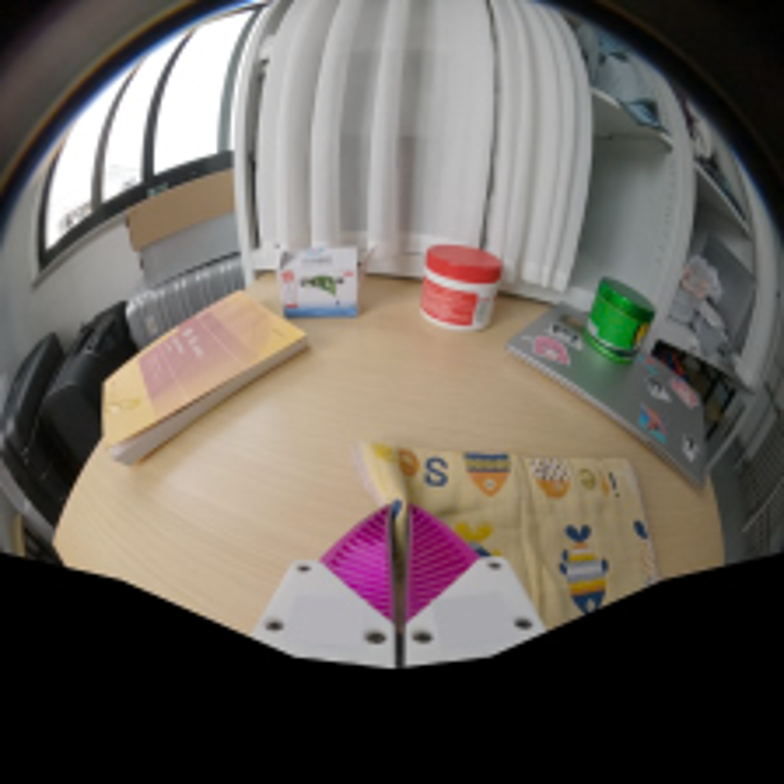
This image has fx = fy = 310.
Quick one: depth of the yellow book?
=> 30.0 centimeters
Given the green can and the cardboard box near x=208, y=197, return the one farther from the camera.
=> the cardboard box
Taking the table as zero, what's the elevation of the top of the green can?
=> 10.1 centimeters
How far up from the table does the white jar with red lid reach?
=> 8.8 centimeters
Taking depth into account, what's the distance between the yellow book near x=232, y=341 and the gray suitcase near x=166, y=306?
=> 49.7 centimeters
